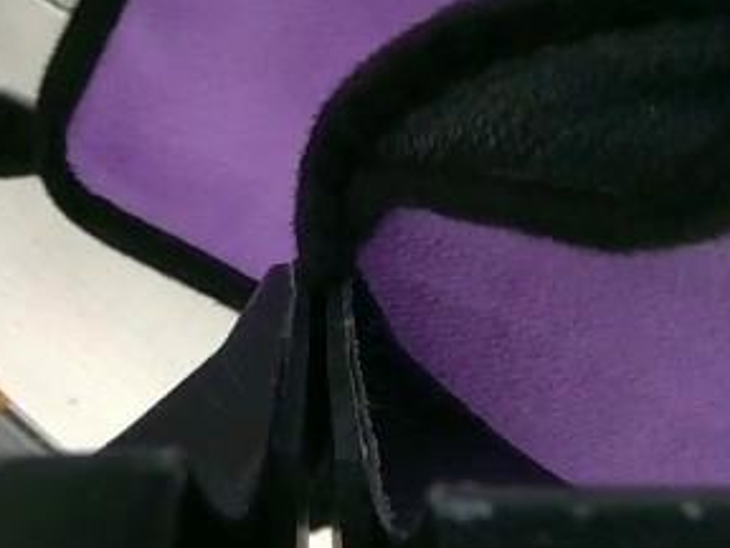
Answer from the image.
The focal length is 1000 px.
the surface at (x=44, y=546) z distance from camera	3.3 centimeters
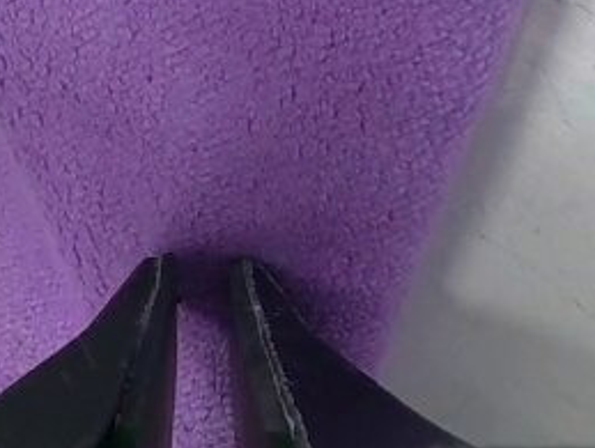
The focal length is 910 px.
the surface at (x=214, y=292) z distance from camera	14.7 centimeters
